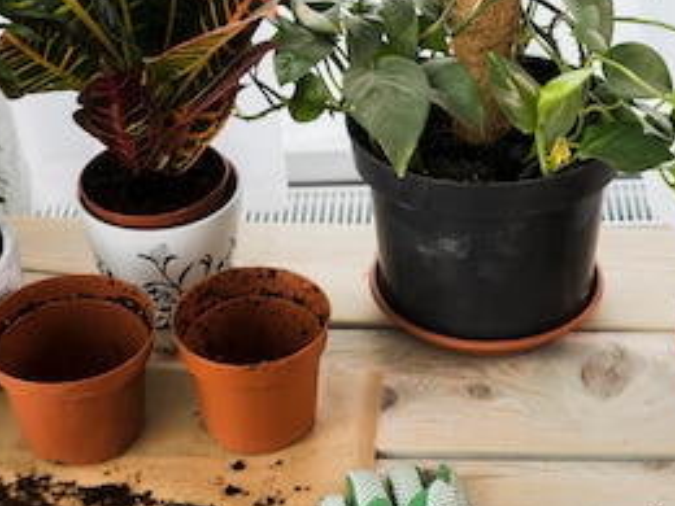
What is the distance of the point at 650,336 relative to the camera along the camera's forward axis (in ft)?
4.04

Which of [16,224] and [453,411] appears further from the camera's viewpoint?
[16,224]

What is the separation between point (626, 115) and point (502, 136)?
132 mm

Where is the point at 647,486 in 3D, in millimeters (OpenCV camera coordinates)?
(232, 176, 1069)

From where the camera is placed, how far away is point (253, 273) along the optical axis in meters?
1.14

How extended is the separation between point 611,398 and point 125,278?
408 millimetres

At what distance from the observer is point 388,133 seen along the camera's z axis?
101 cm

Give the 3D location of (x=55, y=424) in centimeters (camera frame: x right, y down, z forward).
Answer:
(-21, 13, 109)

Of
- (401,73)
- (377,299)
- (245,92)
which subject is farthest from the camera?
(245,92)

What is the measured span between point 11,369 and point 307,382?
23 centimetres

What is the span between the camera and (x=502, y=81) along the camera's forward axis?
108cm

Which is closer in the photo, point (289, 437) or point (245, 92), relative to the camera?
point (289, 437)

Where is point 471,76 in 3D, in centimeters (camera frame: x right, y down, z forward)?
(10, -13, 108)

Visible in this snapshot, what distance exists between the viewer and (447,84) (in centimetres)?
107

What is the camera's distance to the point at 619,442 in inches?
43.7

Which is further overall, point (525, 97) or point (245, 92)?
point (245, 92)

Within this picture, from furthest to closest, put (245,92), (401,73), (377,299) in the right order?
1. (245,92)
2. (377,299)
3. (401,73)

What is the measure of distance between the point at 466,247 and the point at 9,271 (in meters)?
0.36

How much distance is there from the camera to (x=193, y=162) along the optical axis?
1.20 meters

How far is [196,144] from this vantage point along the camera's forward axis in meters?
1.16

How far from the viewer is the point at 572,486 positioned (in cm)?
107

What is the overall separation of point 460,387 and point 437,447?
8 cm

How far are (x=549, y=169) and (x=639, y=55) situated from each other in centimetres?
12
